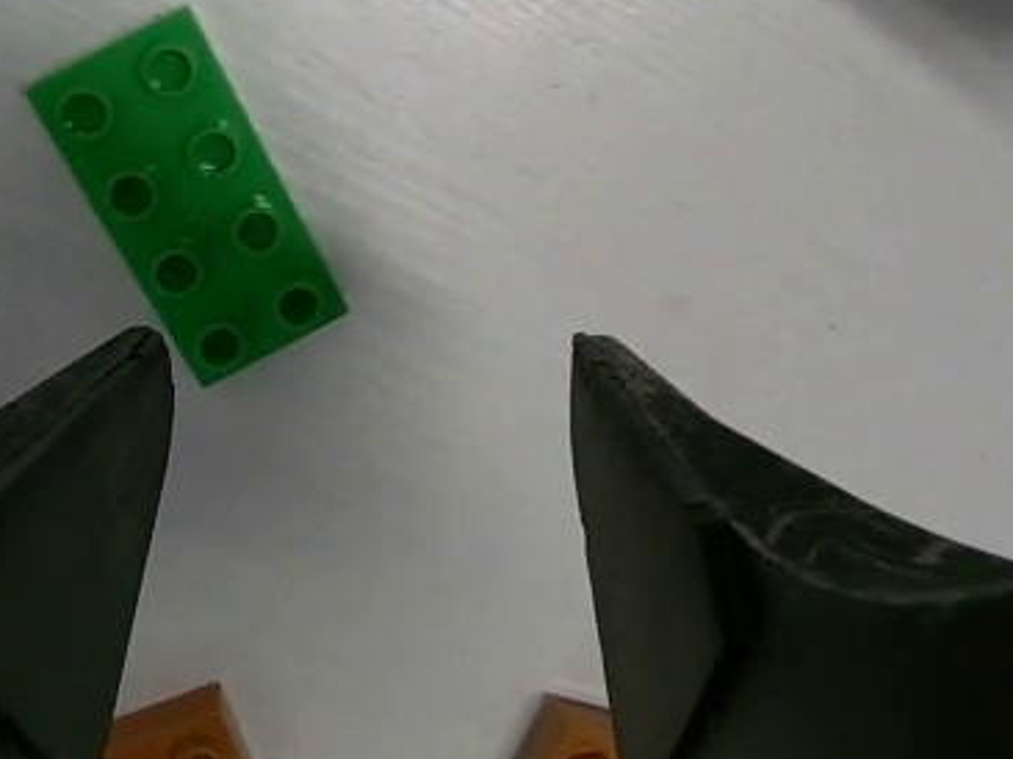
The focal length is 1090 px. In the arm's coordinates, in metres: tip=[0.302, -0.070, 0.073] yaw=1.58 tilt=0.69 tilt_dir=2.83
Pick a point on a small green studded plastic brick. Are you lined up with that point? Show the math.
Small green studded plastic brick: at (145, 120)
Going straight down, the gripper lands at: (305, 257)
Offset right in the image ≈ -0.028 m
Offset up in the image ≈ 0.027 m
Image right, in the arm's axes = (cos(yaw), sin(yaw)) = (cos(1.58), sin(1.58)) = (-0.009, 1.000)
Image up, in the arm's axes = (-sin(yaw), cos(yaw)) = (-1.000, -0.009)
Move = offset right × image right + offset up × image up = -0.028 × (-0.009, 1.000) + 0.027 × (-1.000, -0.009) = (-0.027, -0.028) m
Target = tip + move = (0.302, -0.070) + (-0.027, -0.028) = (0.275, -0.098) m
Length of the move = √((-0.027)² + (-0.028)²) = 0.039 m
Lined up (within 0.02 m)? 0.039 ≥ 0.02, so no
